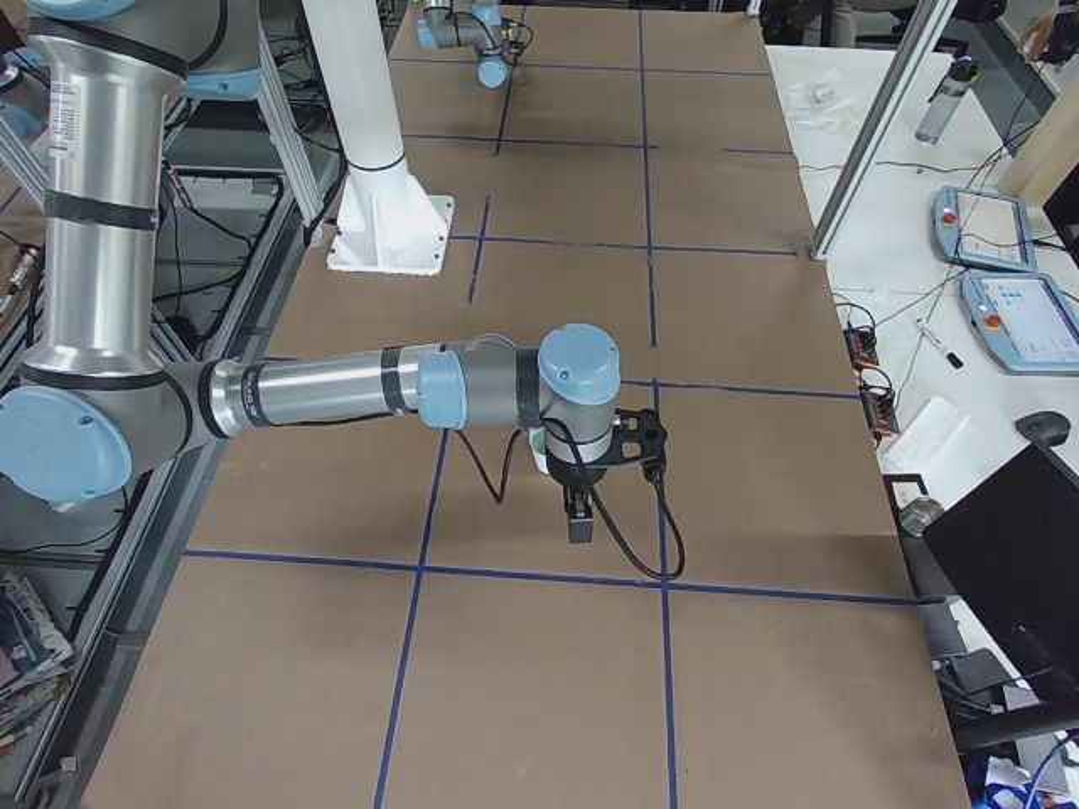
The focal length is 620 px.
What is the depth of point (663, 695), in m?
0.914
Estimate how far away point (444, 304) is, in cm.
135.6
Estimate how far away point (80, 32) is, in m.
0.504
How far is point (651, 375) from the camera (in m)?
1.252
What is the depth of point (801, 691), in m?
0.916
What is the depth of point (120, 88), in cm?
53.8
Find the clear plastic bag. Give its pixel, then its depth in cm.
(821, 105), 194.8 cm
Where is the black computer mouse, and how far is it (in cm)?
(1046, 425), 127.2 cm
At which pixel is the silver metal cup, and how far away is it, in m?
(916, 514), 1.084 m
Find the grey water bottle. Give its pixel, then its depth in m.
(939, 112), 1.802 m
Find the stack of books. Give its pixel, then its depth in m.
(36, 656), 1.519 m
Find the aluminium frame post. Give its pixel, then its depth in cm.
(923, 31), 102.2 cm
